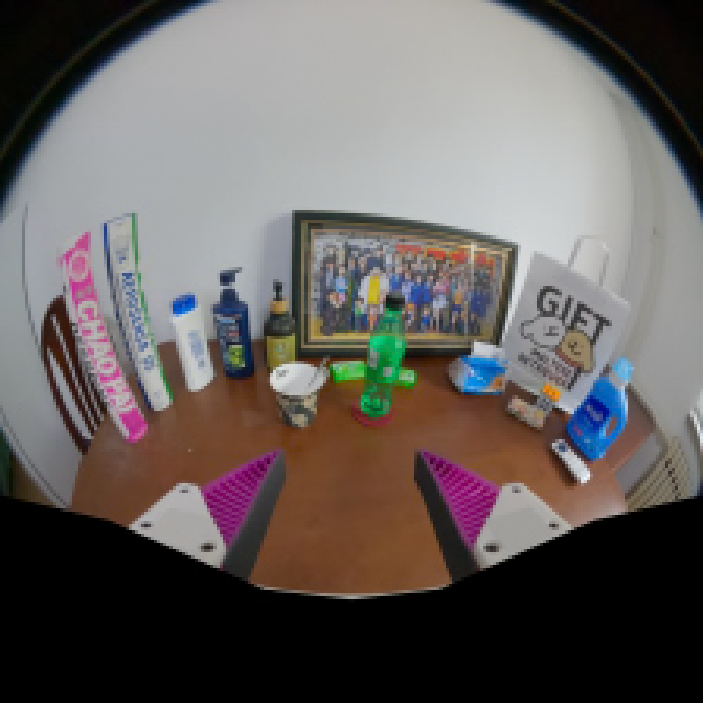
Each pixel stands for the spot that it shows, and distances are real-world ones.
Distance (pixel column 362, row 528, pixel column 491, row 500):
32.0 centimeters
pixel column 475, row 522 depth:
7.9 centimeters
estimated 3D distance, pixel column 381, row 346 to pixel column 309, row 462:
22.9 centimeters
range to pixel column 447, row 171:
57.2 centimeters
shallower of pixel column 362, row 528 and pixel column 381, row 346:
pixel column 362, row 528
farther from lens, pixel column 321, row 277 or pixel column 309, row 462:
pixel column 321, row 277
